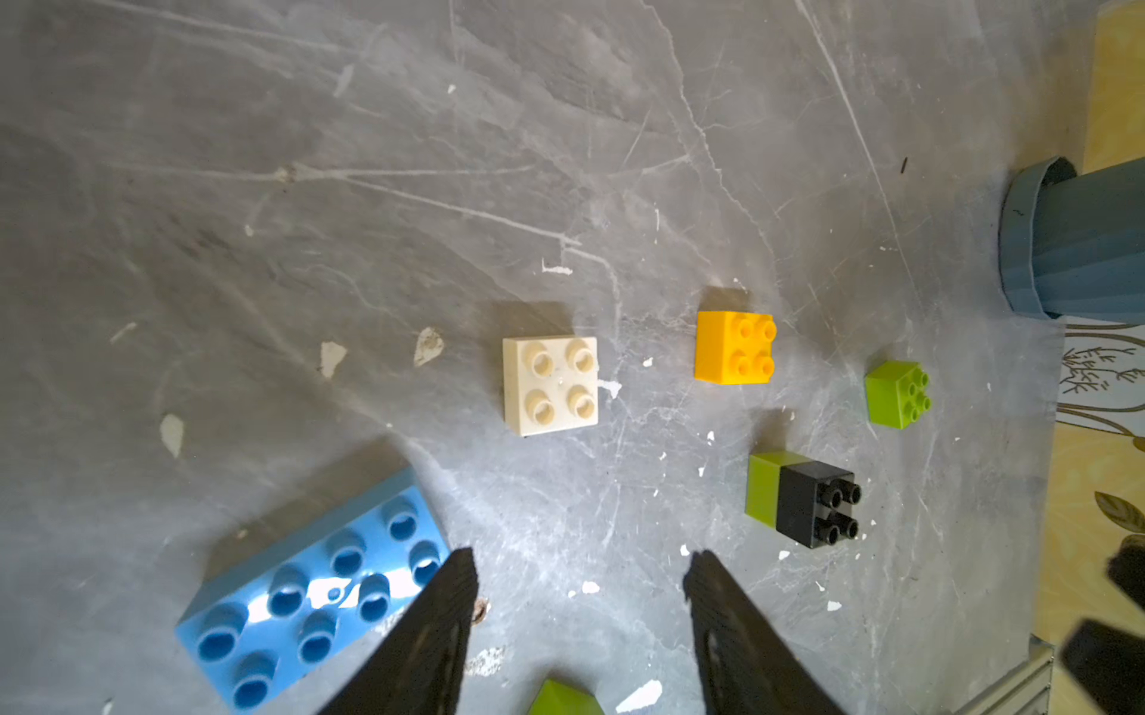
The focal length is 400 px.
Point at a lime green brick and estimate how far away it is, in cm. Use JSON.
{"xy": [896, 383], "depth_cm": 24.9}
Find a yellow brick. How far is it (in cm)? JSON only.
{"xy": [733, 336], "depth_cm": 18.1}
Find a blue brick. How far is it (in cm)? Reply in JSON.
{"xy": [268, 621], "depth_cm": 11.0}
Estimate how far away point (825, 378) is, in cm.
24.6
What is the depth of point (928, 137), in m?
0.286
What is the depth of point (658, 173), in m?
0.182
